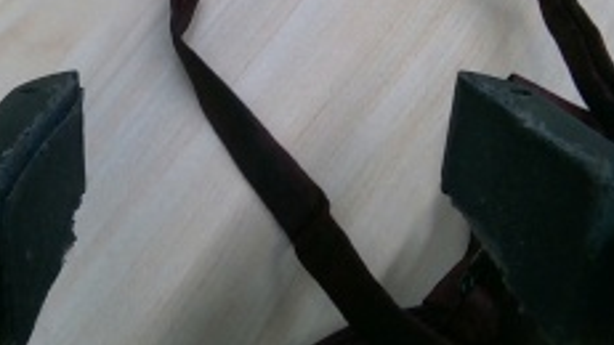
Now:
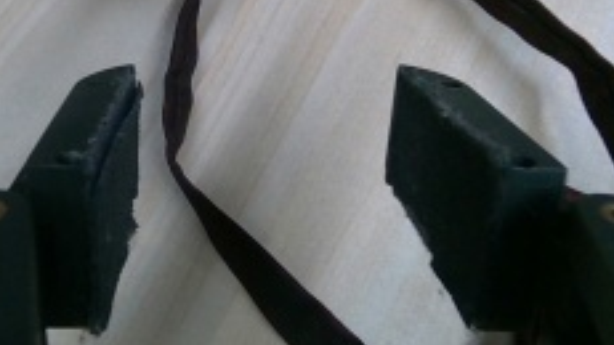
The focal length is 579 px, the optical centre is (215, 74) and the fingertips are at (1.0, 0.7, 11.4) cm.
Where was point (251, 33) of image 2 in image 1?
out of view
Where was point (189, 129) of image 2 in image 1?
[193, 21]
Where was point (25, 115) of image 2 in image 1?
[59, 1]
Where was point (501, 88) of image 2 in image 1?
[473, 15]
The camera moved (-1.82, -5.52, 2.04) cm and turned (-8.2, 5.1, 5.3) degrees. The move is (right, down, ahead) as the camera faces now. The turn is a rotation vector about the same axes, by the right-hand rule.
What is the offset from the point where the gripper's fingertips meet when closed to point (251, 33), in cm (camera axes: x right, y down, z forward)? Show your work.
Match in image 1: out of view, so can't triangulate
Depth ≈ 16.4 cm
Right of the camera = (x - centre x) · depth / focal length = (251 - 215) · 16.4 / 579 = 1.0 cm
Down from the camera = (y - centre y) · depth / focal length = (33 - 74) · 16.4 / 579 = -1.2 cm
From the fingertips = (right, down, depth) - fingertips = (1.0, -1.2, 16.4) - (1.0, 0.7, 11.4) = (0.0, -1.9, 5.0) cm
Would the fingertips close on that exact spot? no
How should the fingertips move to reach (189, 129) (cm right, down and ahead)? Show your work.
Match in image 1: (193, 21)
Lens distortion: small
With the camera's turn undone = (193, 21) rotated by (8.2, -5.1, -5.3) degrees = (131, -60)
Parallax in y = -60 - 129 = -189 px
Pixels from centre = -60 - 74 = -134 px
Depth = (focal length · move down - pixels from centre · move ahead) / parallax = (579 · (-5.52) - (-134) · 2.04) / (-189) = (-3196.08 - (-273.36)) / (-189) = -2922.72 / (-189) = 15.5 cm
Right of the camera = (x - centre x) · depth / focal length = (189 - 215) · 15.5 / 579 = -0.7 cm
Down from the camera = (y - centre y) · depth / focal length = (129 - 74) · 15.5 / 579 = 1.5 cm
From the fingertips = (right, down, depth) - fingertips = (-0.7, 1.5, 15.5) - (1.0, 0.7, 11.4) = (-1.7, 0.8, 4.1) cm
Would the fingertips close on that exact spot? no
